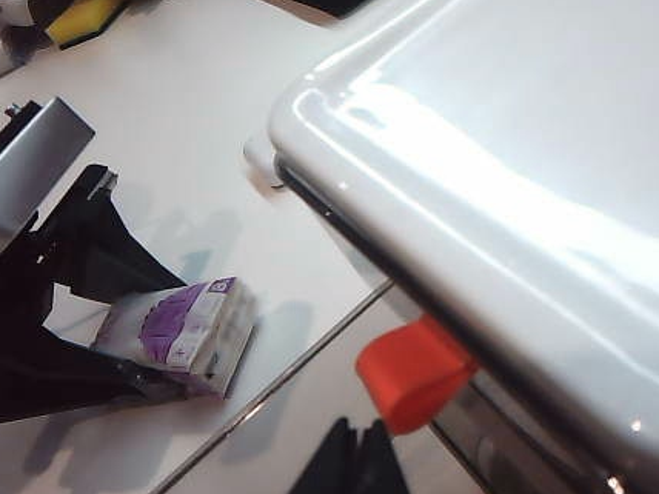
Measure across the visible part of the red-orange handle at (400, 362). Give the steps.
Real size ≈ 1.8 cm
Opposite edges: (376, 338), (444, 407)
Size in pixels = √((444 − 376)² + (407 − 338)²) = 97 px
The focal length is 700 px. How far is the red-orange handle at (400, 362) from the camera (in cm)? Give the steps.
Depth = focal length × real size / size in pixels = 700 × 1.8 / 97 = 13.0 cm
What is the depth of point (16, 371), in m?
0.298
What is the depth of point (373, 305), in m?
0.331
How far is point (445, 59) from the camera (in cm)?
14.3
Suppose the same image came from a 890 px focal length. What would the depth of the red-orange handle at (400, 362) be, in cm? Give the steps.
Depth = focal length × real size / size in pixels = 890 × 1.8 / 97 = 16.5 cm
